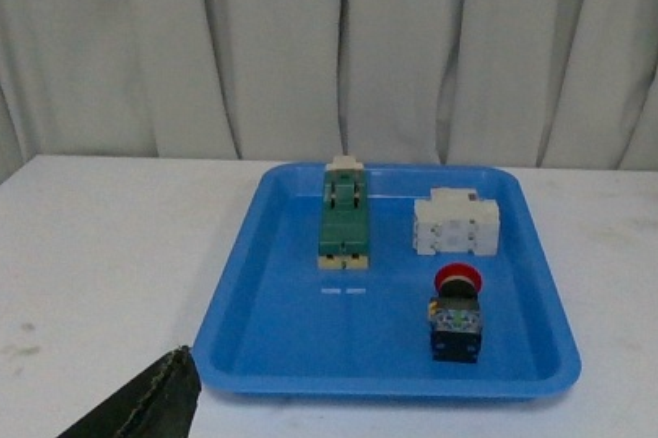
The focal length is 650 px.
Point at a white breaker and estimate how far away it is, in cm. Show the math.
Pixel: (457, 219)
Opposite edges: (415, 220), (499, 222)
Size in the image = sqrt((499 - 415)^2 + (222 - 220)^2) = 84 px
True size: about 7.6 cm
Distance = focal length * true size / size in the image = 650 * 7.6 / 84 = 58.8 cm
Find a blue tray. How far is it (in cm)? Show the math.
Pixel: (290, 328)
Opposite edges: (221, 279), (552, 284)
Size in the image = sqrt((552 - 221)^2 + (284 - 279)^2) = 331 px
True size: about 26.0 cm
Distance = focal length * true size / size in the image = 650 * 26.0 / 331 = 51.1 cm
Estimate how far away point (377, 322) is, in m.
0.516
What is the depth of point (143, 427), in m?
0.082
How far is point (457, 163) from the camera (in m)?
0.747
